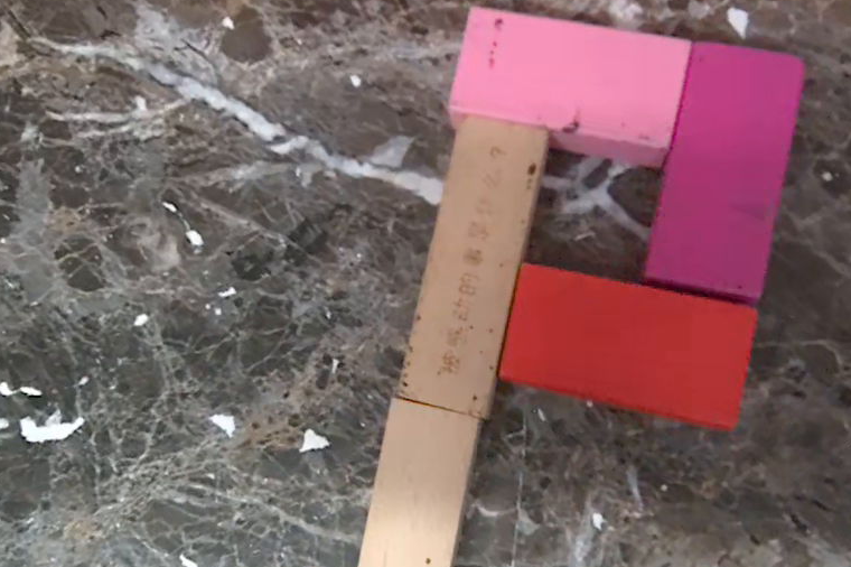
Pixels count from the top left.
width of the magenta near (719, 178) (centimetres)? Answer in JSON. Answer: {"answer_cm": 3.0}
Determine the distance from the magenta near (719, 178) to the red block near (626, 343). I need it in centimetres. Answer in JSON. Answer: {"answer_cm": 4.6}
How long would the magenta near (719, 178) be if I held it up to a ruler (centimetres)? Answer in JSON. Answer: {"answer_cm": 6.1}
